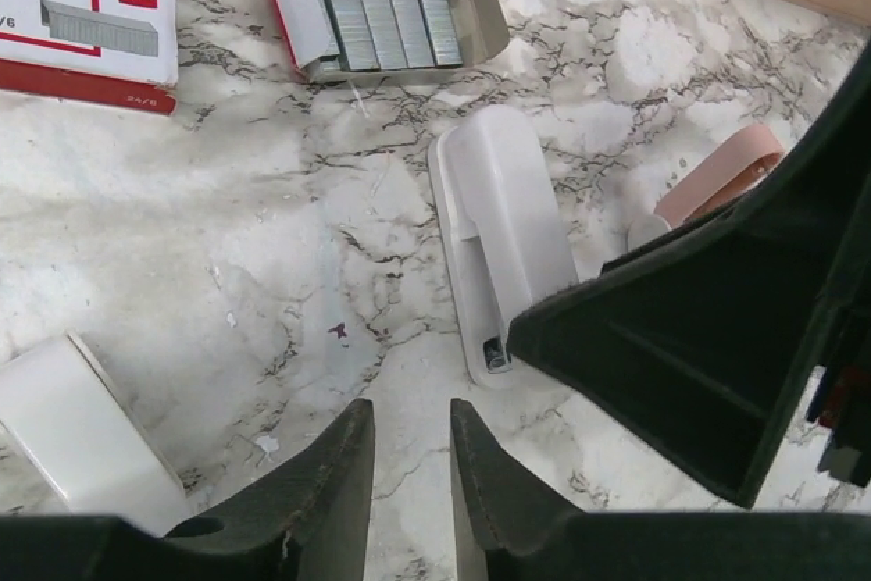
**Question:** How far ahead along the tool axis is the red-and-white box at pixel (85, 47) from the TCP?
A) 2.0 inches
B) 3.3 inches
C) 8.8 inches
D) 5.4 inches
**Answer:** B)

**Question:** distance left right from fingers to the red-and-white box?
A) 3.5 inches left
B) 3.5 inches right
**Answer:** A)

